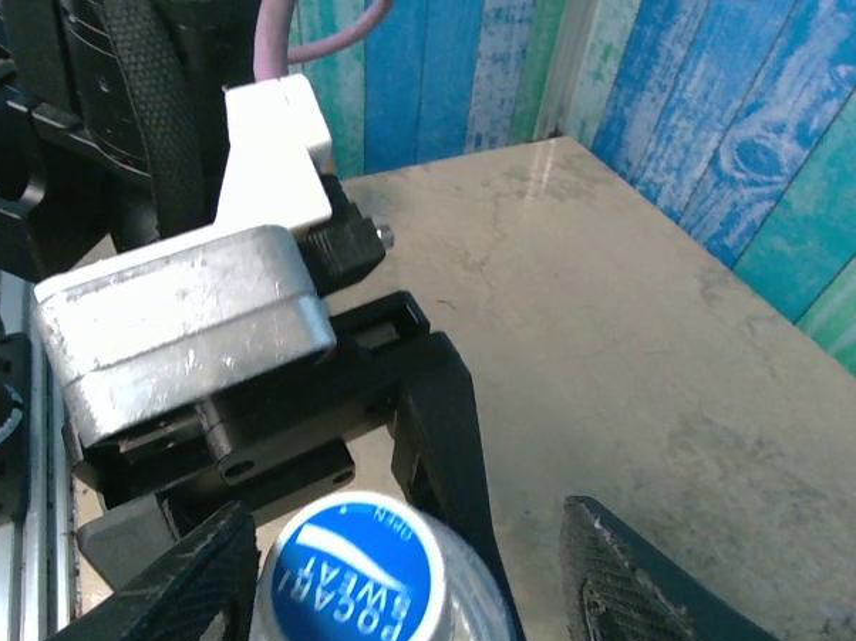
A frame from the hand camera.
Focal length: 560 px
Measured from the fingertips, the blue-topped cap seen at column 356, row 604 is 1.8 centimeters away.
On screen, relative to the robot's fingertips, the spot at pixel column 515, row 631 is lower.
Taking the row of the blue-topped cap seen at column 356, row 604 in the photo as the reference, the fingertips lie above it.
